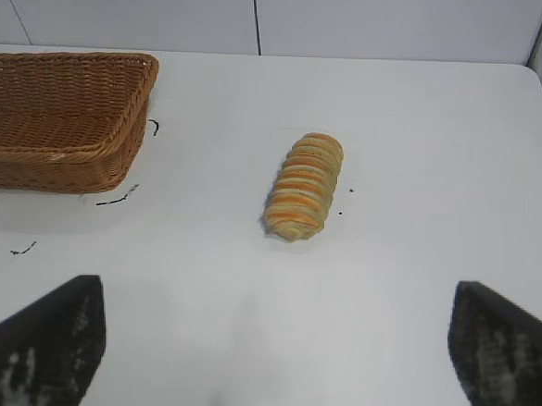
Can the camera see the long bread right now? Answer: Yep.
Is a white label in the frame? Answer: Nope.
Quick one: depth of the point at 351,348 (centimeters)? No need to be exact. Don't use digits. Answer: Thirty-eight centimetres.
